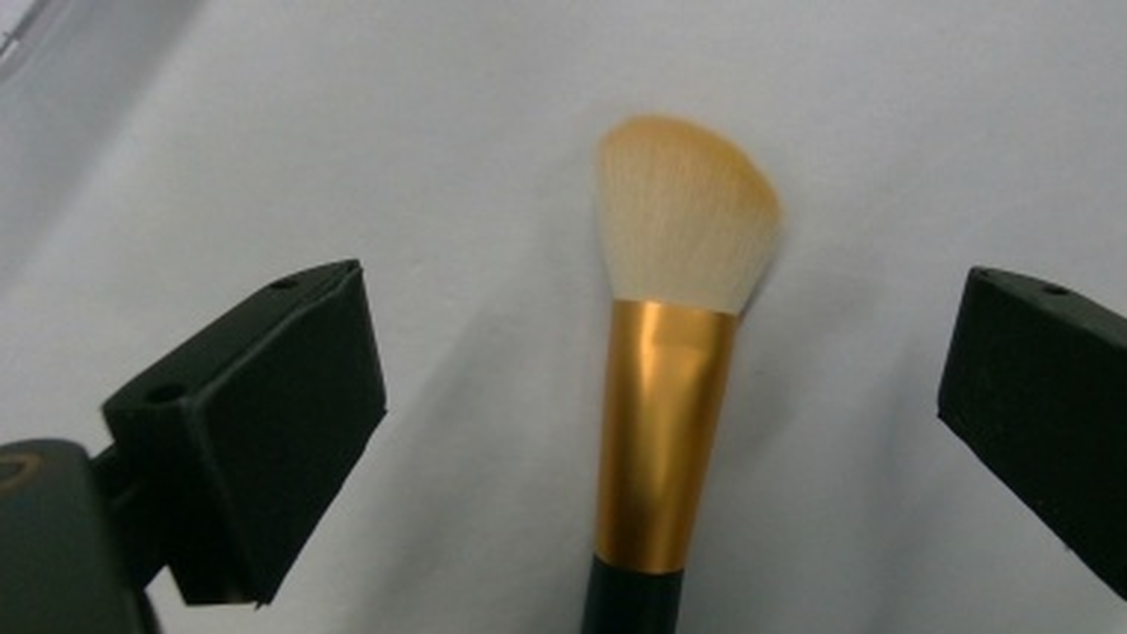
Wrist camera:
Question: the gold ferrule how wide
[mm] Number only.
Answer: 20

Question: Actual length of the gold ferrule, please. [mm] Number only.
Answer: 48

